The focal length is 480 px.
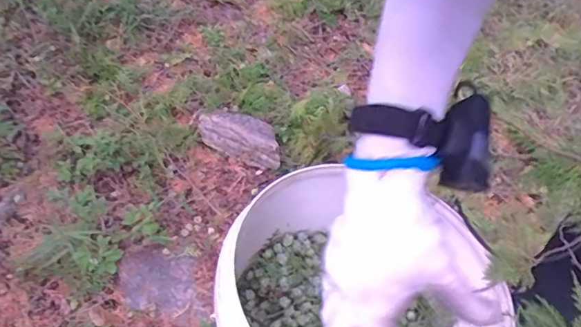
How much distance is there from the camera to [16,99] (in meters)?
1.022

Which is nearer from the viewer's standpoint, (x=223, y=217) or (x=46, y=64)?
(x=223, y=217)

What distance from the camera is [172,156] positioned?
38.65 inches

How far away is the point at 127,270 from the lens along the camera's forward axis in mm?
815

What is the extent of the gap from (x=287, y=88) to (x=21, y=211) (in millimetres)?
660

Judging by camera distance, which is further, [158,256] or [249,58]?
[249,58]

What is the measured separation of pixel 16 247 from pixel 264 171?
1.560 feet

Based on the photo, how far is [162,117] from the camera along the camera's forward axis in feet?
3.386

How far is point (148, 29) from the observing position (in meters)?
1.227

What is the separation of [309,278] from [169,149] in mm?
484

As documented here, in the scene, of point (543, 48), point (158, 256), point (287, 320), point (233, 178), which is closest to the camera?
point (287, 320)

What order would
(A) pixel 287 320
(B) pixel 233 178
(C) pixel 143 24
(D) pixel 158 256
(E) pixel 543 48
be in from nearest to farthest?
(A) pixel 287 320 → (D) pixel 158 256 → (B) pixel 233 178 → (C) pixel 143 24 → (E) pixel 543 48

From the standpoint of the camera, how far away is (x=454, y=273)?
1.153ft

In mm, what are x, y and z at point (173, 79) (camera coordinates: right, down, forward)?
(-287, -204, 1170)

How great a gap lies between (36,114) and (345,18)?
0.923m

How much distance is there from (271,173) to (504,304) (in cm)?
58.1

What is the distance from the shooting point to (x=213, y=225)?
912 mm

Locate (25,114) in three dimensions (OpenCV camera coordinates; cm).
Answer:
(-55.5, -10.3, 99.9)

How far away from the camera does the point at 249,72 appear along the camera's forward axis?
3.948 feet

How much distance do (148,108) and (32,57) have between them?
0.999 ft

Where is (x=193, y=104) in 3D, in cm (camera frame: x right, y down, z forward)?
(-21.9, -13.3, 108.5)

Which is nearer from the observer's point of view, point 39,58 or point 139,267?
point 139,267

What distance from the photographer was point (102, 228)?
860 mm
